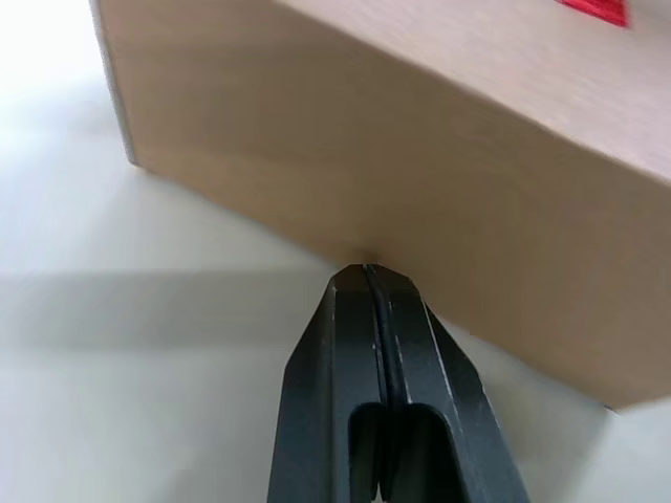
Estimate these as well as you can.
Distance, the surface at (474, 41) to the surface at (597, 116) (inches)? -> 0.9 in.
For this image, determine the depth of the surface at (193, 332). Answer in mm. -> 93 mm.
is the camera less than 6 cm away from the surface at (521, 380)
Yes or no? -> No.
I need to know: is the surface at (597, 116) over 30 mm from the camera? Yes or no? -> Yes.
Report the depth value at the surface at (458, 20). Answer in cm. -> 6.6 cm.
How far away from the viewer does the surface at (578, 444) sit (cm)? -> 9.9 cm.
